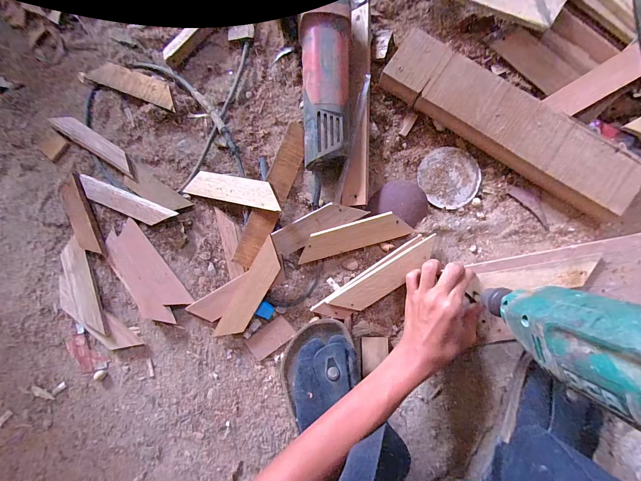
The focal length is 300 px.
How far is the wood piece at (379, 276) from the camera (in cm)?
39.6
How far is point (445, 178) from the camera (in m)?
0.409
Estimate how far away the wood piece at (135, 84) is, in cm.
44.7
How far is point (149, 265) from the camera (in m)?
0.429
